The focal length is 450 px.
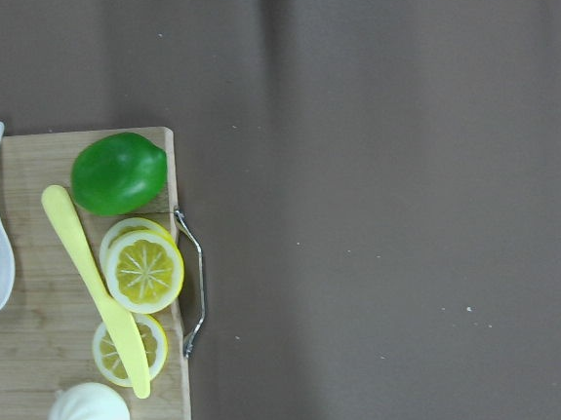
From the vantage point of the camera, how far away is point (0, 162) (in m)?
0.35

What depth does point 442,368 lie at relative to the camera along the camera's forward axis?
0.34 m

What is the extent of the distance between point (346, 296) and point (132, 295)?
6.26 inches

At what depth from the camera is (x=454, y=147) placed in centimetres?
33.3

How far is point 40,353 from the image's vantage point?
35.1 centimetres

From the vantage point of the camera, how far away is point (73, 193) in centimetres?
30.6

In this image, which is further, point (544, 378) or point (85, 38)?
point (85, 38)

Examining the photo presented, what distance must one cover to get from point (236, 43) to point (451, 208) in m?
0.20

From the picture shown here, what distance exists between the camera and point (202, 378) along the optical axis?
35.6 cm

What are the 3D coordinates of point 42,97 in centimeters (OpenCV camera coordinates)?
(-19.1, -9.0, 36.4)

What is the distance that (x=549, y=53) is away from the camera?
1.067ft

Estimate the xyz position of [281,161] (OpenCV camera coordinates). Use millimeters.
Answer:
(1, -37, 346)

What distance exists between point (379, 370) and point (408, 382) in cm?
2.4

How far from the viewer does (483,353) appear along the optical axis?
0.34 m

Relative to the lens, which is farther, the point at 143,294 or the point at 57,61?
the point at 57,61

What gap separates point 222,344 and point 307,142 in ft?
0.56

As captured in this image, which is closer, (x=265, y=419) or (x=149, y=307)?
(x=149, y=307)

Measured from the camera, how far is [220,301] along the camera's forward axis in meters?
0.35

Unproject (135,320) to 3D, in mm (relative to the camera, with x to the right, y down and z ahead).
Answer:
(-109, 83, 337)

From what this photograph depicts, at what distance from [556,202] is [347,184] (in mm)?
151

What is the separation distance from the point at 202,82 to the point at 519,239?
0.27 meters
